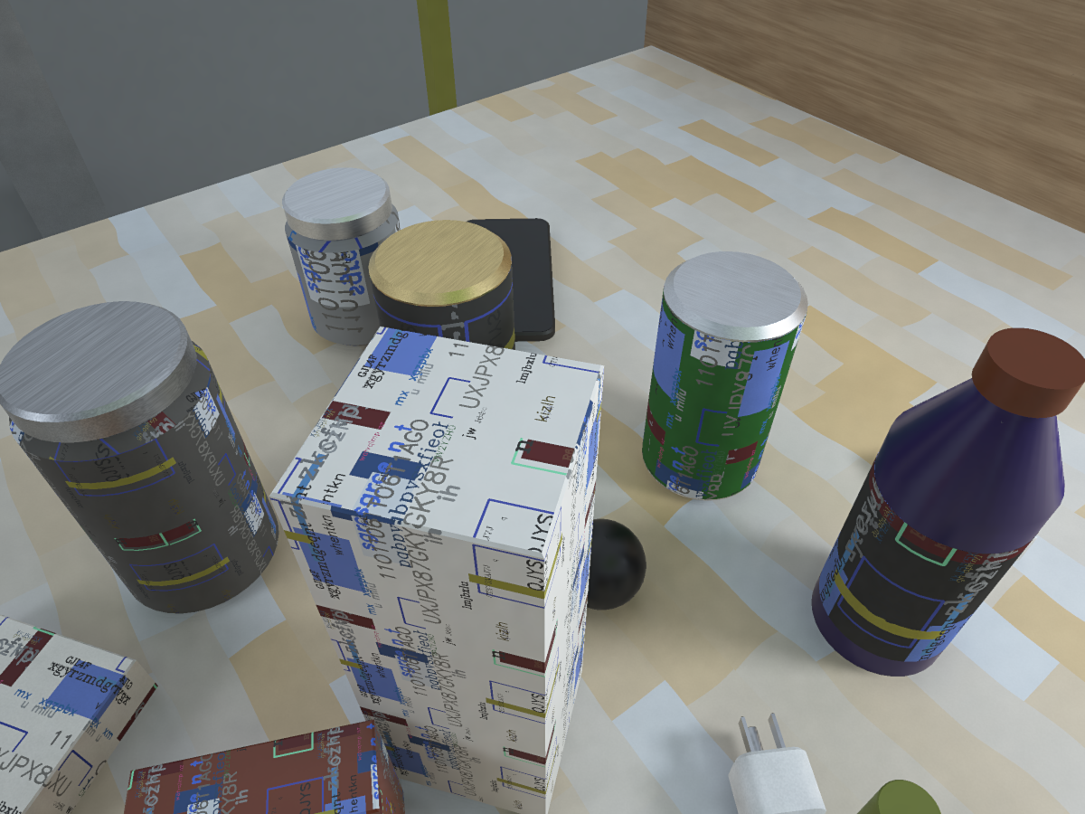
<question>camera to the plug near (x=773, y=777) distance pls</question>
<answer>288mm.</answer>
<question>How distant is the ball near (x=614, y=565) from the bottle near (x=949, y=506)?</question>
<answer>139mm.</answer>
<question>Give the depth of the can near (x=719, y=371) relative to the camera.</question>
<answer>342mm.</answer>
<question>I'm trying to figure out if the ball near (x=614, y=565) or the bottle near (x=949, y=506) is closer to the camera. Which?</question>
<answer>The bottle.</answer>
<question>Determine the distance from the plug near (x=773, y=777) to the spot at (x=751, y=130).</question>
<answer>607mm.</answer>
